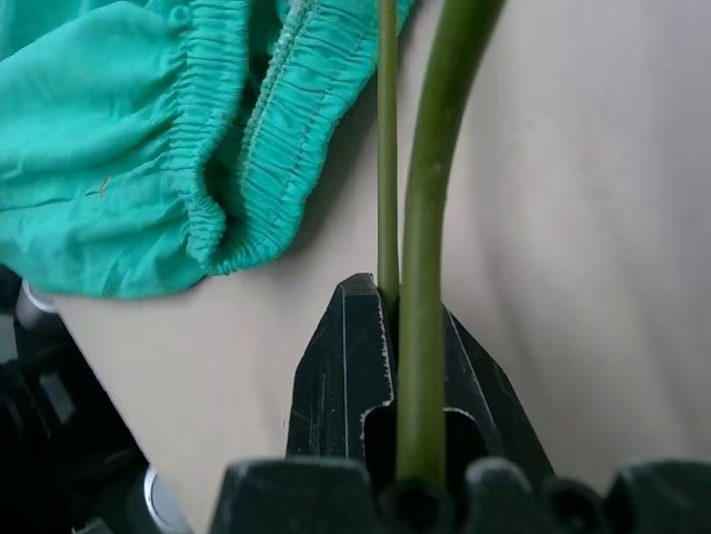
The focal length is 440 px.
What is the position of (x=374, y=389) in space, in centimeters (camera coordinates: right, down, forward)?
(0.3, 1.7, 6.0)

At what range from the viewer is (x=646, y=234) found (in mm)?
102

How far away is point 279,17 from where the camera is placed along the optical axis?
5.34 inches

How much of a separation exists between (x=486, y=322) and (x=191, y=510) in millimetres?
137

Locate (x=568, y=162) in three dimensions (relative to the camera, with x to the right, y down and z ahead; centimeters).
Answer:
(5.4, -2.6, 11.1)

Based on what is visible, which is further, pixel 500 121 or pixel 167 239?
pixel 167 239

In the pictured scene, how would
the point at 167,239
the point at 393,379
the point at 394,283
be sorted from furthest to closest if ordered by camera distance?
the point at 167,239, the point at 394,283, the point at 393,379

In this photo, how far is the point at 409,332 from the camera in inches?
2.42

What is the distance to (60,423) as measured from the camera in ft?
1.03

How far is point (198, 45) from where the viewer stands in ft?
0.45

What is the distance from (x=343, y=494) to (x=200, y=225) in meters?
0.11

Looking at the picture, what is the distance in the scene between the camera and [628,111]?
0.10m

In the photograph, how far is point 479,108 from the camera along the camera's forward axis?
12.1 centimetres

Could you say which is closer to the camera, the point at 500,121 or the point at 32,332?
the point at 500,121

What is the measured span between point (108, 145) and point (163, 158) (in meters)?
0.03

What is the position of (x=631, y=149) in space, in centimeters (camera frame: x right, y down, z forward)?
(6.6, -2.7, 10.4)

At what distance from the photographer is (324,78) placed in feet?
0.40

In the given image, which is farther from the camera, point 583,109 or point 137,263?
point 137,263

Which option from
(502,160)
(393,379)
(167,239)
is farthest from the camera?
(167,239)

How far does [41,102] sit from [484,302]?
0.618 feet

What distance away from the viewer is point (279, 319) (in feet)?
0.48

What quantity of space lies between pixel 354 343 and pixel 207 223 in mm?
86

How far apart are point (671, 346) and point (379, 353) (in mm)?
77
